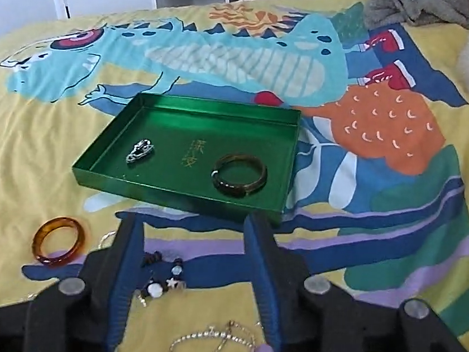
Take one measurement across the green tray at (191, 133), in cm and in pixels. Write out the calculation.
Actual size ~ 30.8 cm
Opposite edges: (94, 140), (292, 169)
Size in the image = sqrt((292 - 94)**2 + (169 - 140)**2) = 200 px
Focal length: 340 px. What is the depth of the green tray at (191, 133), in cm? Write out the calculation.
Distance from the camera = focal length * actual size / size in the image = 340 * 30.8 / 200 = 52.4 cm
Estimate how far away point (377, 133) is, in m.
0.48
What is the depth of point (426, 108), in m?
0.44
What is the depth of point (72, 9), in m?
2.53
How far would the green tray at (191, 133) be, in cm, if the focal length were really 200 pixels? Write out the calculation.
Distance from the camera = focal length * actual size / size in the image = 200 * 30.8 / 200 = 30.8 cm
